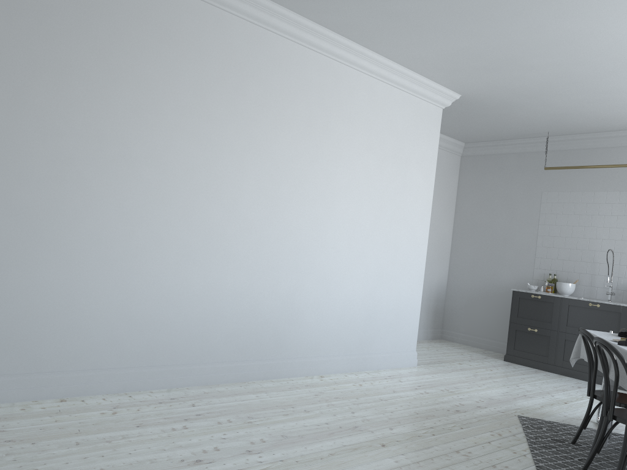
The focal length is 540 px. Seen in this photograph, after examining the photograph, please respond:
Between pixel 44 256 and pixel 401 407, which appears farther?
pixel 401 407

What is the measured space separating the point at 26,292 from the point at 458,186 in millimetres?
7294

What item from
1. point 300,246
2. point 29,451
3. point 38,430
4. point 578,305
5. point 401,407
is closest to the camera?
point 29,451

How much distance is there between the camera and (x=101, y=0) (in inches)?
153

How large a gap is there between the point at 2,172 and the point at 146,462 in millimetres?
2076

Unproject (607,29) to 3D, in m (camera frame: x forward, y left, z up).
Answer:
(4.49, -2.43, 1.70)

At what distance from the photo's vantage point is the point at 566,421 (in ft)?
15.7

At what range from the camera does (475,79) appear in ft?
19.9

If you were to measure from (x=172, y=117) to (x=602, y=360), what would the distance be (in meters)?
3.55

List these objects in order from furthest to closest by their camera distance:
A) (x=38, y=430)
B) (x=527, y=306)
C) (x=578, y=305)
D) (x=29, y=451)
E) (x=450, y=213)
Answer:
(x=450, y=213), (x=527, y=306), (x=578, y=305), (x=38, y=430), (x=29, y=451)

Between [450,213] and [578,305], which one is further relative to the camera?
[450,213]

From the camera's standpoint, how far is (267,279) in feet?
16.5

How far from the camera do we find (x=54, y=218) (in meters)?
3.76

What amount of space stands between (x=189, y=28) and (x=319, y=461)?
337cm

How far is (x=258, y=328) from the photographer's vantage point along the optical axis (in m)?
4.98

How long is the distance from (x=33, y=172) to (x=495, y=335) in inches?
279

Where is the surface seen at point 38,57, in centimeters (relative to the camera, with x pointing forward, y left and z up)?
(364, 184, 119)

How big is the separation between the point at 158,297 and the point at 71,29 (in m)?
2.04

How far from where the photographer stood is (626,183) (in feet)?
24.2

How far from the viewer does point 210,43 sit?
14.8ft

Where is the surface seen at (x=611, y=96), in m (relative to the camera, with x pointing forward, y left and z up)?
(6.07, -3.34, 1.55)

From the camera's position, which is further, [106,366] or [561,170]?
[561,170]

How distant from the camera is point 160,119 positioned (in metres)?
4.24
